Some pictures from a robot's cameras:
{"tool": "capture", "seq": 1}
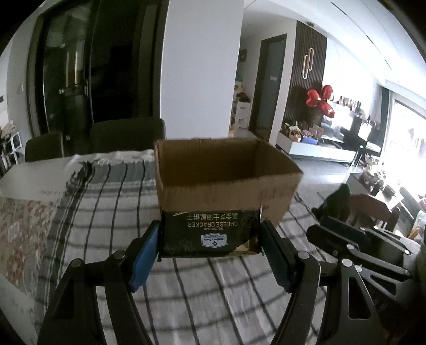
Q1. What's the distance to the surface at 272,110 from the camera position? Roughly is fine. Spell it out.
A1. eight feet

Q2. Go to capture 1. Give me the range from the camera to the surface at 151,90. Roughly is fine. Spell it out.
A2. four feet

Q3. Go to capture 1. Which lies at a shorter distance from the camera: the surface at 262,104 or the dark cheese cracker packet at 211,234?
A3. the dark cheese cracker packet at 211,234

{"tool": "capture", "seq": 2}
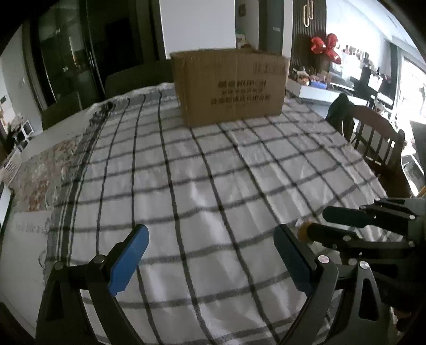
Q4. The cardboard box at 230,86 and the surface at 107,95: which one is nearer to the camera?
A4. the cardboard box at 230,86

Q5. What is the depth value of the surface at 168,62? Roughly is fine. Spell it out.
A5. two feet

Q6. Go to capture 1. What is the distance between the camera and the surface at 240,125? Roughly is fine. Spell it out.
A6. eleven feet

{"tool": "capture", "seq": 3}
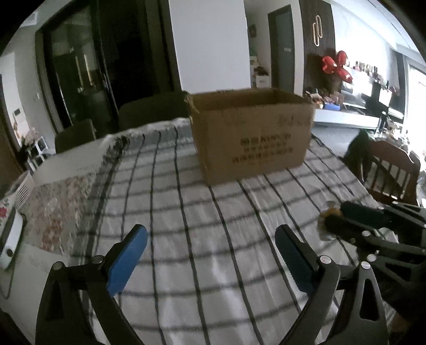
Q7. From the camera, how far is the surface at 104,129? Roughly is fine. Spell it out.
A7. five feet

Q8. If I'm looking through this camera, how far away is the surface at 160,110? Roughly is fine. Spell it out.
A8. two feet

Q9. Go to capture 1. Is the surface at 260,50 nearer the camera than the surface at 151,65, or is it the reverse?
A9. the surface at 151,65

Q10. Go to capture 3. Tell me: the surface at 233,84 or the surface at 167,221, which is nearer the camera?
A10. the surface at 167,221

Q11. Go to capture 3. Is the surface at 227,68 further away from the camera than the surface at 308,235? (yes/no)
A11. yes

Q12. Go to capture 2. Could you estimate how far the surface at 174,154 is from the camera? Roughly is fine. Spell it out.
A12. one foot

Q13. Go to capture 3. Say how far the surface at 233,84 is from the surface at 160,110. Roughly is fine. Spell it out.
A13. three feet

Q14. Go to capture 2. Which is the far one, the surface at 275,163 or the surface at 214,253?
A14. the surface at 275,163

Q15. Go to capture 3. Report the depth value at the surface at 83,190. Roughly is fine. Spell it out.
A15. one foot

